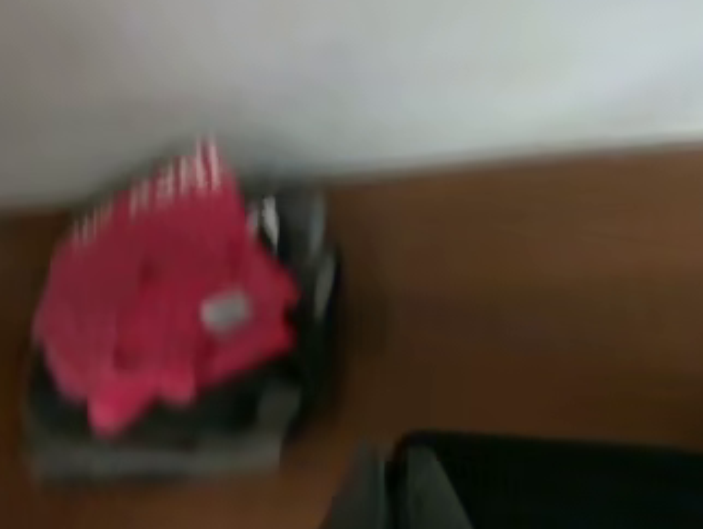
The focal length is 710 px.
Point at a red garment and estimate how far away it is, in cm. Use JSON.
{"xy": [162, 256], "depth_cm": 58.4}
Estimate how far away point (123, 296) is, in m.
0.558
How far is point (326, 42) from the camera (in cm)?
61.3
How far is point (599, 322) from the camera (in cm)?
63.5
